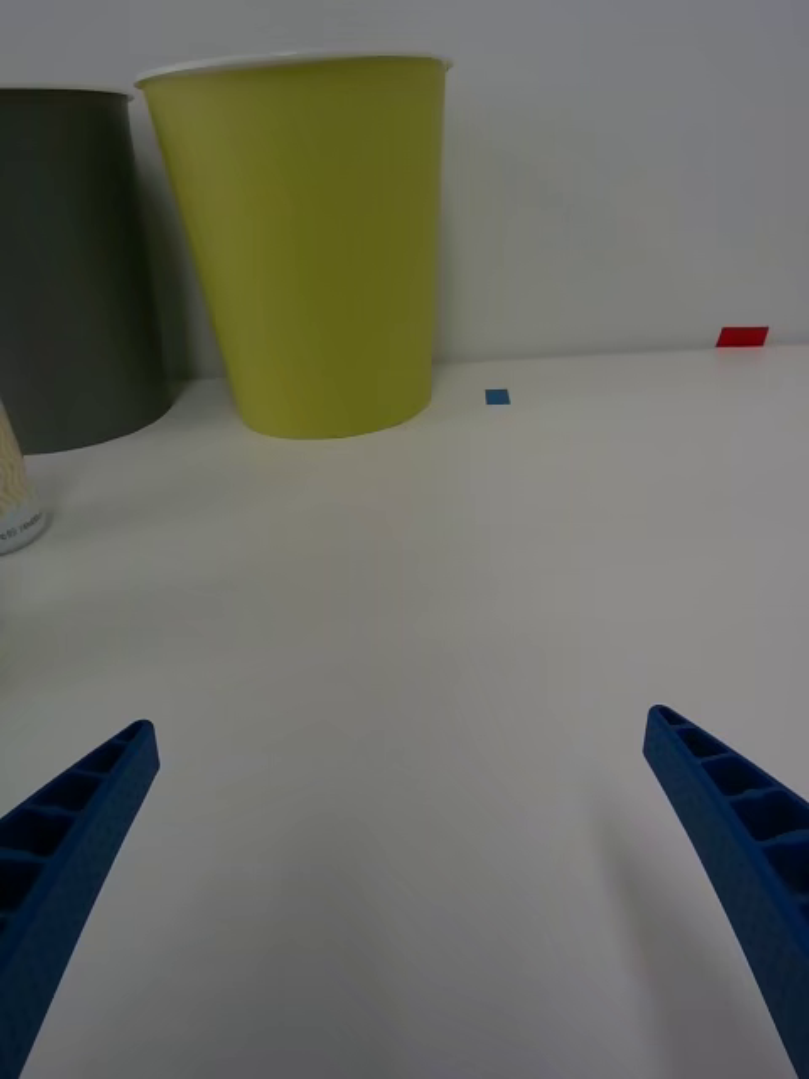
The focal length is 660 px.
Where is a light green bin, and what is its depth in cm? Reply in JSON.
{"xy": [312, 236], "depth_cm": 41.0}
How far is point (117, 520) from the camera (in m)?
0.397
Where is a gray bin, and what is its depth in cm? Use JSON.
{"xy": [66, 272], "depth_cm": 45.1}
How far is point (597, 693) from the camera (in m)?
0.252
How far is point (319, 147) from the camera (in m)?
0.381
